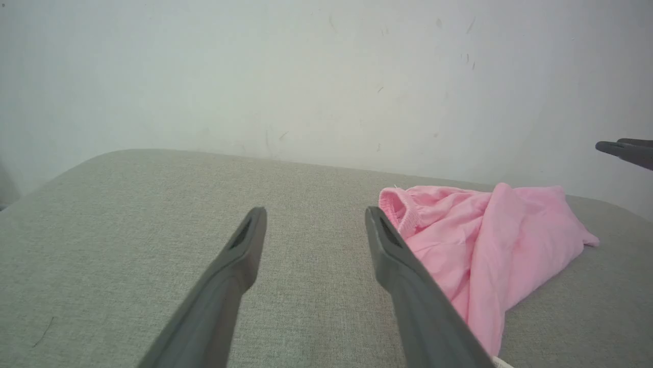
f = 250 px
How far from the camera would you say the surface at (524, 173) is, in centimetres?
About 62 centimetres from the camera.
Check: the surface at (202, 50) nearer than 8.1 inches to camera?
No
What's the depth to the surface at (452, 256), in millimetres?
That's 234 millimetres.
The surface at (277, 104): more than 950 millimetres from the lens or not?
No
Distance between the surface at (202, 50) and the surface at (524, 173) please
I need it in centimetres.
The distance is about 80 centimetres.
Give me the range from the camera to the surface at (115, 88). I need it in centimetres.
Somewhere near 53 centimetres.
